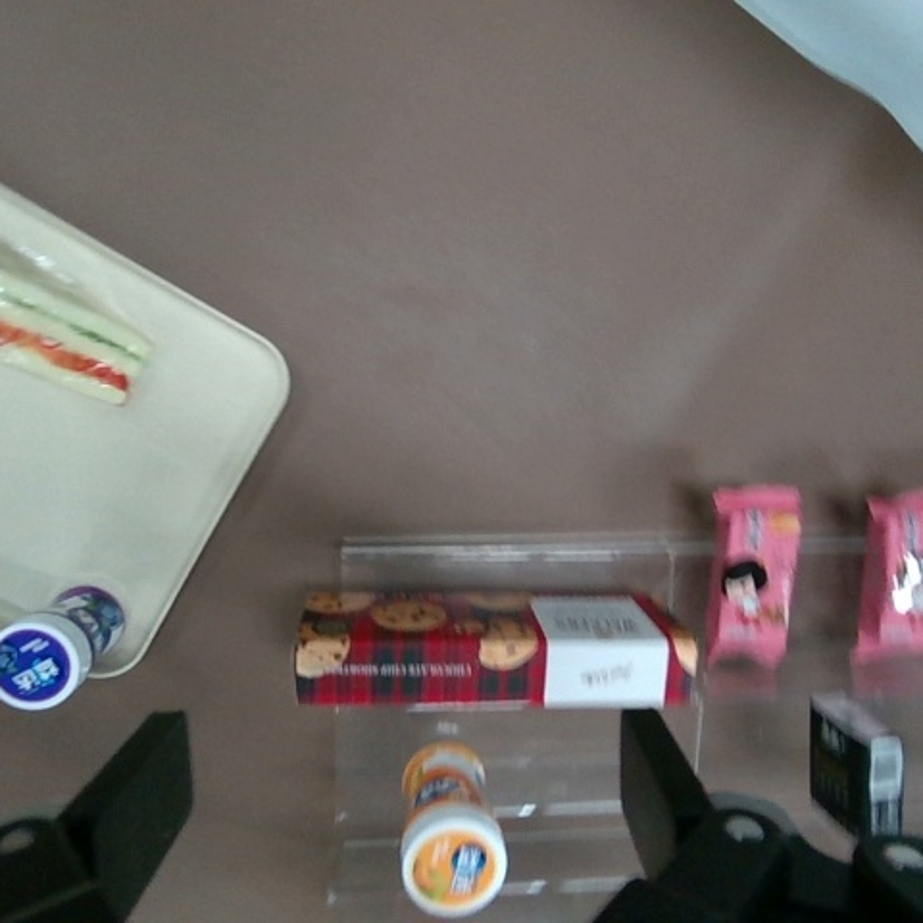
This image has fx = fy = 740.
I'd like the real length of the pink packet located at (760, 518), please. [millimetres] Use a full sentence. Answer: The estimate for the length of the pink packet located at (760, 518) is 114 mm.
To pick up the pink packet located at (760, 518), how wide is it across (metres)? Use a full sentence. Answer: The true width of the pink packet located at (760, 518) is 0.053 m.
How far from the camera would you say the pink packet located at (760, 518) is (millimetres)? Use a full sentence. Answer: From the viewpoint of this photo, the pink packet located at (760, 518) is 483 mm away.
